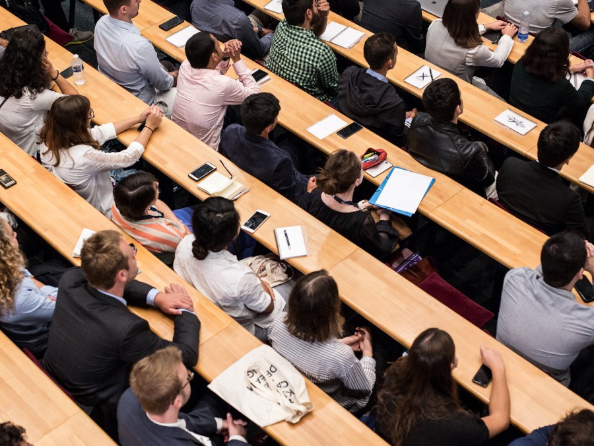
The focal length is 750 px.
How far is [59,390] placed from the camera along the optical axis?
386 centimetres

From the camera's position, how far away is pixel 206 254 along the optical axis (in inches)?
167

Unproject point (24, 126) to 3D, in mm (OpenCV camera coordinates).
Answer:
(-2074, -735, 5616)

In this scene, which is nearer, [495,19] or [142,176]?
[142,176]

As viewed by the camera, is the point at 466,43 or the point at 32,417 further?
the point at 466,43

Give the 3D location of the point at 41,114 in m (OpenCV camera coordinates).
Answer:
(-1.95, -0.83, 5.63)

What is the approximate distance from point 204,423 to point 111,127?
2510 mm

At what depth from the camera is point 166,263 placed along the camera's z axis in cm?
478

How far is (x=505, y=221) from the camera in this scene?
4919 mm

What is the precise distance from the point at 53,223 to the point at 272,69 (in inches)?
99.7

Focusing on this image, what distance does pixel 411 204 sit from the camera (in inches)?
195

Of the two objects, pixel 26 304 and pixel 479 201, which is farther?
pixel 479 201

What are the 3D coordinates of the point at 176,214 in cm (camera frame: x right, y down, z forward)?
(-83, -6, 515)

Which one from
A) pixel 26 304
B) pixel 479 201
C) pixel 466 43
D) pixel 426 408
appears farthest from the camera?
pixel 466 43

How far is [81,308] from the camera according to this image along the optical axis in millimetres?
3825

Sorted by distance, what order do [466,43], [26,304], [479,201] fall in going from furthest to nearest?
[466,43] > [479,201] > [26,304]

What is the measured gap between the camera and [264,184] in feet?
17.1

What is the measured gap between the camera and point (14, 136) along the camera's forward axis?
569 cm

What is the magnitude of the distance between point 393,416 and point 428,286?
121 cm

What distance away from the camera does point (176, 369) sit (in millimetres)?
3424

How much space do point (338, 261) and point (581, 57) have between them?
3305 millimetres

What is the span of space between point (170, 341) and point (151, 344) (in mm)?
229

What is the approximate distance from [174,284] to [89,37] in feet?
14.8
